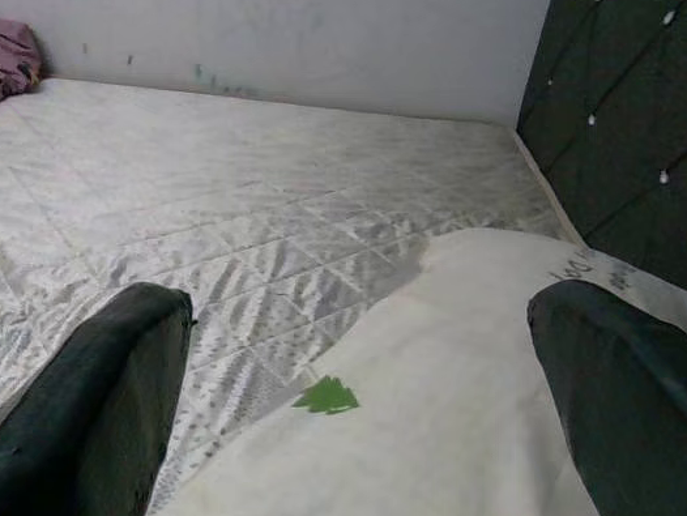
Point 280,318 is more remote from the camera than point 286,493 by 13.2 inches.
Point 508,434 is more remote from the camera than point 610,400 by 10.4 inches.
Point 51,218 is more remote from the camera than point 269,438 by 17.5 inches.
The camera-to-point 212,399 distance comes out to 21.5 inches.
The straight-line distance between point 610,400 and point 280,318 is 23.6 inches.
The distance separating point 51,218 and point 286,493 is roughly 26.4 inches.
